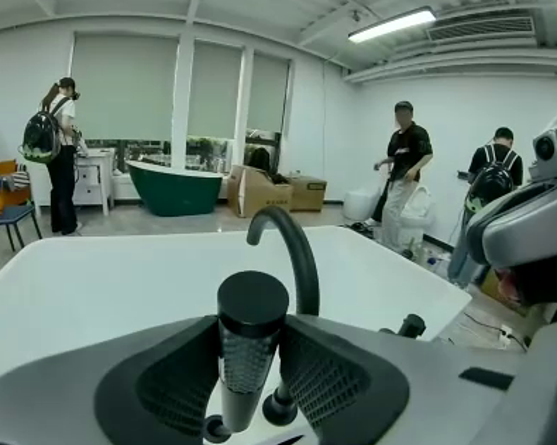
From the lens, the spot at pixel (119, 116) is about 2.19m away.
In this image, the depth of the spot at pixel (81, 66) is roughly 1.66m.
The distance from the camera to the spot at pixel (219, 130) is 2.90m.
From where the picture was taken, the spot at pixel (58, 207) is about 1.35m away.
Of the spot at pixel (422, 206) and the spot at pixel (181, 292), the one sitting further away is the spot at pixel (422, 206).
